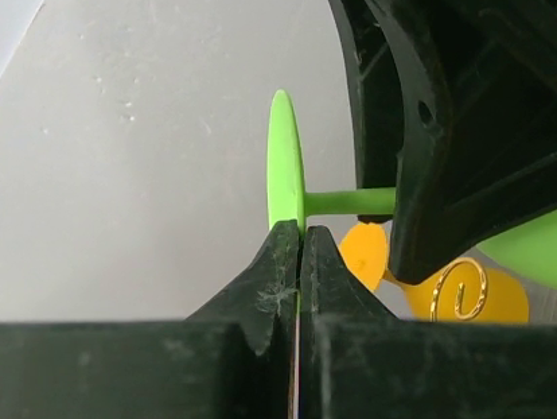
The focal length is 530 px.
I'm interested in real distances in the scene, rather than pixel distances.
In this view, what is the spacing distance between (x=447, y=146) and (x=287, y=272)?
49 mm

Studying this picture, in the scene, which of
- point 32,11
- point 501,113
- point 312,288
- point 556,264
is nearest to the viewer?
point 312,288

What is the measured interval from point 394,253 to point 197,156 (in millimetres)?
434

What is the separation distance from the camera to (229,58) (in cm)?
58.4

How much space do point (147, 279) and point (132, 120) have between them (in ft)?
0.540

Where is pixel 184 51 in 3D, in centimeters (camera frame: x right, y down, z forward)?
(-10.0, -17.0, 56.3)

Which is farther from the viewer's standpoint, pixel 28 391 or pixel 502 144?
pixel 502 144

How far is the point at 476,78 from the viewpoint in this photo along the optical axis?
4.27 inches

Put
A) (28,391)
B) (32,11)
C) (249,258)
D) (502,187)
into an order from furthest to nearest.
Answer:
1. (249,258)
2. (32,11)
3. (502,187)
4. (28,391)

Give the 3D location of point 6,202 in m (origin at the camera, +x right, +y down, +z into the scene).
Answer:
(-0.253, -0.007, 0.500)

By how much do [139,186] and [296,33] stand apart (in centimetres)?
25.9

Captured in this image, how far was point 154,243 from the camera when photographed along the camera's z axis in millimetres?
559

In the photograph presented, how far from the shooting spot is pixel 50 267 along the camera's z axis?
1.702 ft

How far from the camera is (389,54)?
5.70 inches

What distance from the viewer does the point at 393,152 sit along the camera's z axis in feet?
0.552

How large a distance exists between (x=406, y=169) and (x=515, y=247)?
0.060 m

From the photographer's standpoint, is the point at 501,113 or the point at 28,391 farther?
the point at 501,113

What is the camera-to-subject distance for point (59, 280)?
1.715 ft

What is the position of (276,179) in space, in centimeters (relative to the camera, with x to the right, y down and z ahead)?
(0.0, -1.0, 17.7)

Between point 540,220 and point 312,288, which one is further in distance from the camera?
point 540,220

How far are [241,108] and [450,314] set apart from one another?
346 mm

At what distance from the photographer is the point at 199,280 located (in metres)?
0.582

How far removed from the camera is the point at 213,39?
575 mm
